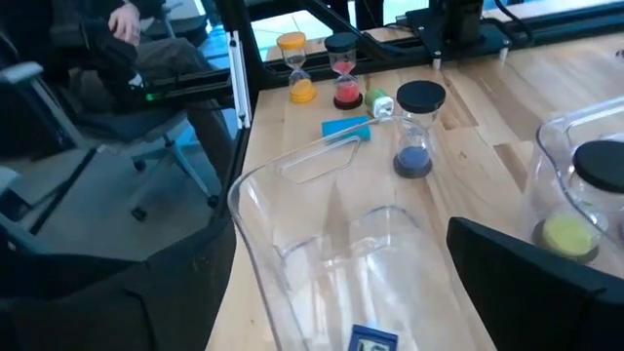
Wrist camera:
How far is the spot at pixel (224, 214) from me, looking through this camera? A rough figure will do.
about 14 inches
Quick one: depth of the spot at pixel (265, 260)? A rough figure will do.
about 12 inches
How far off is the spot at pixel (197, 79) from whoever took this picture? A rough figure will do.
about 24 inches
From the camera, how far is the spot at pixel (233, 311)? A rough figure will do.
about 11 inches
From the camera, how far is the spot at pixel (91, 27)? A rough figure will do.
about 19 inches
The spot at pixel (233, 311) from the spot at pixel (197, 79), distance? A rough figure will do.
about 18 inches
